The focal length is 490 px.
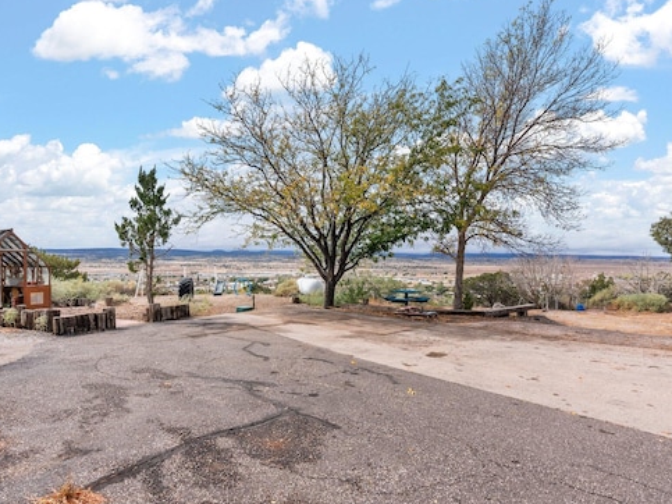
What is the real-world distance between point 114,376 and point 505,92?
532 inches

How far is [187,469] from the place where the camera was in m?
3.86

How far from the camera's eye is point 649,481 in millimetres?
3862

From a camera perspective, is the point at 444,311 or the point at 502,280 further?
the point at 502,280

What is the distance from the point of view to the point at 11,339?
9.73m

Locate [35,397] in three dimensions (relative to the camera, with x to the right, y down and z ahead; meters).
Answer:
(-3.62, 1.75, 5.75)

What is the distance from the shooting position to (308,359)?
796cm

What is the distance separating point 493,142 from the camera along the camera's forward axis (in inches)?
605

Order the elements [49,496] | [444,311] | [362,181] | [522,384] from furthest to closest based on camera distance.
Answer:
[444,311], [362,181], [522,384], [49,496]

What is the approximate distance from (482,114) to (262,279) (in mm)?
19647

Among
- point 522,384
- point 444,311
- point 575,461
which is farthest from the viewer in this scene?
point 444,311

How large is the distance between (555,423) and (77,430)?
4.86m

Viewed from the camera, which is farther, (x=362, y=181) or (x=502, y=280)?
(x=502, y=280)

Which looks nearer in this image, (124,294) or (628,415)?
(628,415)

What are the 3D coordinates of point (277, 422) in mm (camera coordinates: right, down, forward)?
(-604, 1758, 4962)

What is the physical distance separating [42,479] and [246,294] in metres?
18.3

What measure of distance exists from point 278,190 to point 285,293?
9229 millimetres

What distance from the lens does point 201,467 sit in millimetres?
3907

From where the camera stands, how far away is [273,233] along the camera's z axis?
48.2 feet

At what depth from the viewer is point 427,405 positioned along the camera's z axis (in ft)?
18.4

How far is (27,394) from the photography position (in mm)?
5863

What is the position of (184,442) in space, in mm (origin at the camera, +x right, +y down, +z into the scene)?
(-1392, 1742, 4392)

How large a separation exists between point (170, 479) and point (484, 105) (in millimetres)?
14182
